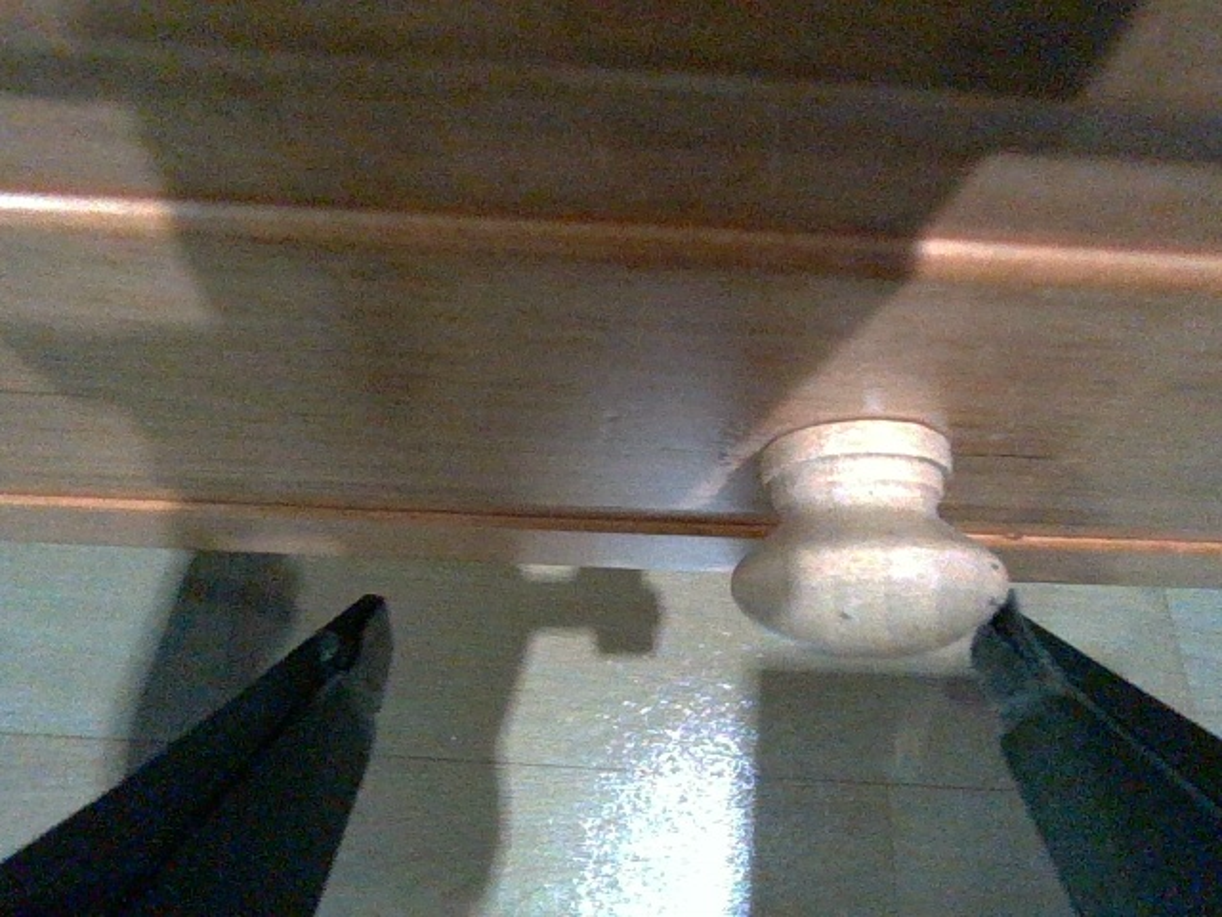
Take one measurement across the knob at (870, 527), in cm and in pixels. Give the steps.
Real size ≈ 2.7 cm
Endpoints: (870, 417), (870, 656)
Size in the image = 656 − 417 = 239 px
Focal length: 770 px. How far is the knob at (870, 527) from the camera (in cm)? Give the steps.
Distance = focal length × real size / size in the image = 770 × 2.7 / 239 = 8.7 cm
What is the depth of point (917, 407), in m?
0.083
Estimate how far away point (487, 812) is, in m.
0.434
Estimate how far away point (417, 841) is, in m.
0.425
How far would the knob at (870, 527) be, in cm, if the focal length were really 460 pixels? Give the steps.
Distance = focal length × real size / size in the image = 460 × 2.7 / 239 = 5.2 cm
